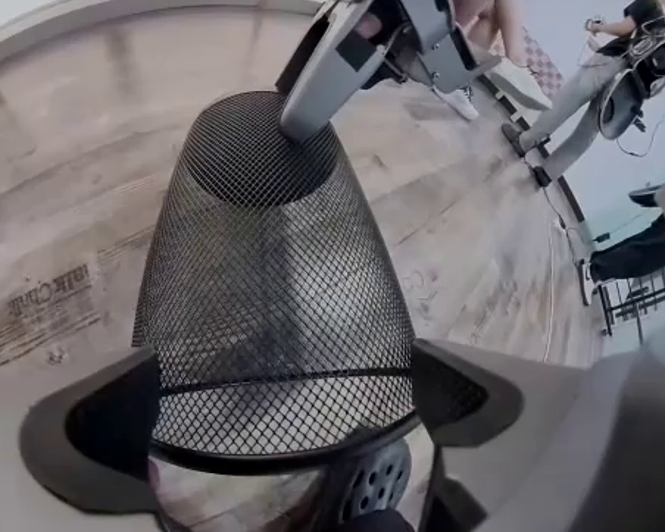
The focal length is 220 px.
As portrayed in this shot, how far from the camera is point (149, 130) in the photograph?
0.270 metres

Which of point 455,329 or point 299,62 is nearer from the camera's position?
point 299,62

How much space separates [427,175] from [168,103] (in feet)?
2.146

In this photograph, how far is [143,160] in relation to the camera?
0.844ft

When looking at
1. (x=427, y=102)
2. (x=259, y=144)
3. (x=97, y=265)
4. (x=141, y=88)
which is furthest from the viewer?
(x=427, y=102)

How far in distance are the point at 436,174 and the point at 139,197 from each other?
709 mm

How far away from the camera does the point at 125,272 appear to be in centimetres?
21.8

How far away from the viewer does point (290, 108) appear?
0.428 feet

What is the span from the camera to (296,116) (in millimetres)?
135

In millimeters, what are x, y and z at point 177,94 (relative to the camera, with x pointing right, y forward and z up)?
(-315, 311, 359)

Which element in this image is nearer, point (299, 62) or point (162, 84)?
point (299, 62)

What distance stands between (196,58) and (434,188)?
28.86 inches

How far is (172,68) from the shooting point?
1.052 ft

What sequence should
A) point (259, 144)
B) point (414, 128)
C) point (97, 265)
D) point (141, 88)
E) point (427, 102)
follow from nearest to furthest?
point (259, 144) → point (97, 265) → point (141, 88) → point (414, 128) → point (427, 102)

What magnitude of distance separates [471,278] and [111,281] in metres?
0.705

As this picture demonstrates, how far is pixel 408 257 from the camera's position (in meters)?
0.443

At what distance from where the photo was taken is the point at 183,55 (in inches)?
13.51

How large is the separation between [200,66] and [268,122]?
50.9 cm

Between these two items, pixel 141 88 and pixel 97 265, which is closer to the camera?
pixel 97 265

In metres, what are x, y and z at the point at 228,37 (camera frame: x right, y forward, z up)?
(-0.297, 0.432, 0.720)

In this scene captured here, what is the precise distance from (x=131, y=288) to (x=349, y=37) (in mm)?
346

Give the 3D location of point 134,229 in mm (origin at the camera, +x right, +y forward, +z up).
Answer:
(-275, 234, 45)

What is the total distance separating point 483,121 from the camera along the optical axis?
113.1 cm
